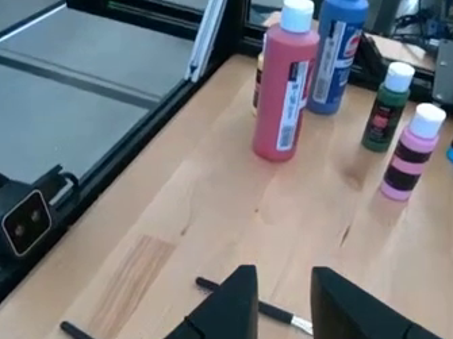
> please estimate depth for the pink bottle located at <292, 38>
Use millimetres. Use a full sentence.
From where the picture was taken, the pink bottle located at <292, 38> is about 394 mm away.
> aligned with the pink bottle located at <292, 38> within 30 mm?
No.
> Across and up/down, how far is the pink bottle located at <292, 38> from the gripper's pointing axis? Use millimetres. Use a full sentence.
To line the gripper up with the pink bottle located at <292, 38> in its own frame, it should move 30 mm to the right and 62 mm up.
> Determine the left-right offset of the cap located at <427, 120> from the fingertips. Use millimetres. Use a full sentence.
The side offset from the fingertips to the cap located at <427, 120> works out to 153 mm to the right.
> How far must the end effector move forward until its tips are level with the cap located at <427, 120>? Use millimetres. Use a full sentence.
Along the tool axis, the cap located at <427, 120> sits beyond the tool tip by 305 mm.
